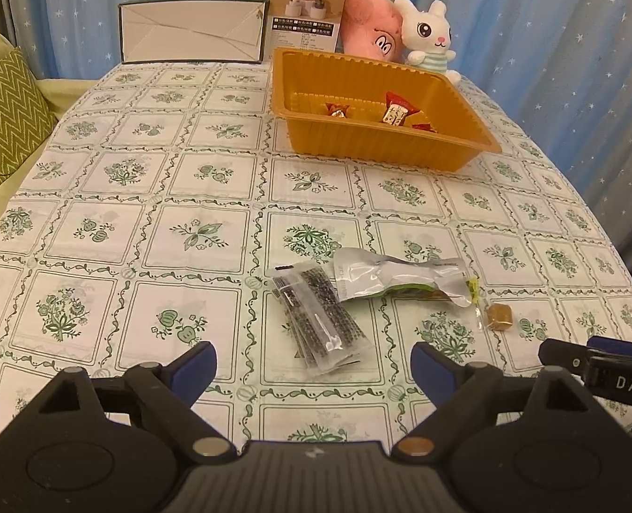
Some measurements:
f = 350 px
- How far does the camera sit from the table at x=89, y=246? (in cm) Tell me briefly.
- The camera is 25.8 cm from the table at x=89, y=246.
- Determine the additional camera distance of the orange tray at x=464, y=148 over the spot at pixel x=158, y=386. (in cm) Tell me briefly.
- Roughly 29.1 cm.
- How far off is the spot at pixel x=18, y=266 from whoever took this picture? (in cm) Tell me briefly.
- Estimated at 22.9 cm.
- How far off is the spot at pixel x=33, y=285 from whoever took this picture? (in cm) Tell me briefly.
- The spot at pixel x=33, y=285 sits about 22.2 cm away.
- How much further from the lens than the spot at pixel x=269, y=333 is the spot at pixel x=121, y=201? (in cm) Tell me briefly.
- Close to 5.6 cm.
- what depth is the spot at pixel x=309, y=431 at
(in cm) Tell me briefly.
- Approximately 20.0 cm.
